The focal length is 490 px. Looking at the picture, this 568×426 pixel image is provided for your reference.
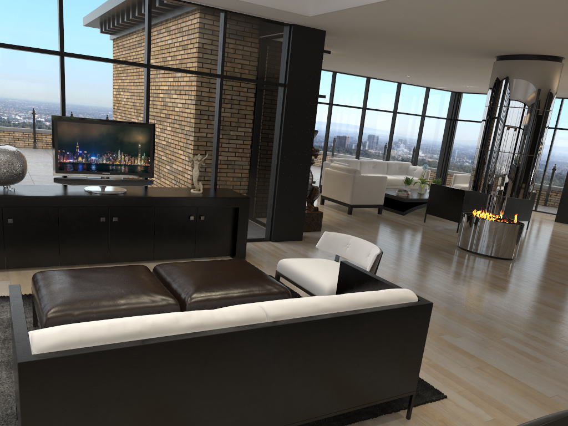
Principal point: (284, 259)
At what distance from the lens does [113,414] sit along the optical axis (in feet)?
6.34

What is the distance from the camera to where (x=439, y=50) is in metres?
6.73

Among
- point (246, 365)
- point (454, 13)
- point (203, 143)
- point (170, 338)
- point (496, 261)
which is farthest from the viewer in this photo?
point (496, 261)

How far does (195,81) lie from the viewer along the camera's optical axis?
5639 mm

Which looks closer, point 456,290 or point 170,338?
point 170,338

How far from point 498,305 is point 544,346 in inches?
37.8

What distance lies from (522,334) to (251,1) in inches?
165

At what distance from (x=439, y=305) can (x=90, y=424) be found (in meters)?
3.78

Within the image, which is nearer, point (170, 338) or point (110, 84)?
point (170, 338)

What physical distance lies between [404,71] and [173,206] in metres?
6.51

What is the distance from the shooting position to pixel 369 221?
28.9 ft

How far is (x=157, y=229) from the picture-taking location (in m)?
5.19

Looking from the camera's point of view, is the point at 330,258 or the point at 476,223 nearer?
the point at 330,258

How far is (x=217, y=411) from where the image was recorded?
2184mm

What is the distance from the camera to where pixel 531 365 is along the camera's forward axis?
3.80m

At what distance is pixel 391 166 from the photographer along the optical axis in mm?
12185

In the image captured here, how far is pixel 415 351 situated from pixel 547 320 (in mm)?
2759

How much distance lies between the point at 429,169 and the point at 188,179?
9.17 meters

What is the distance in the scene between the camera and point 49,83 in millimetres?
4920

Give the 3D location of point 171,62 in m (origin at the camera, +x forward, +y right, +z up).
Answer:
(5.44, -1.25, 2.19)

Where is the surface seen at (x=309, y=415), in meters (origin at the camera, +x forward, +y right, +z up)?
(2.48, 0.13, -0.79)

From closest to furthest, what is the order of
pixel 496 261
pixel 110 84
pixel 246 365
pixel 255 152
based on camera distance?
pixel 246 365 < pixel 110 84 < pixel 255 152 < pixel 496 261

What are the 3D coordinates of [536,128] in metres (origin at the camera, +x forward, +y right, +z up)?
(6.50, 3.35, 1.74)
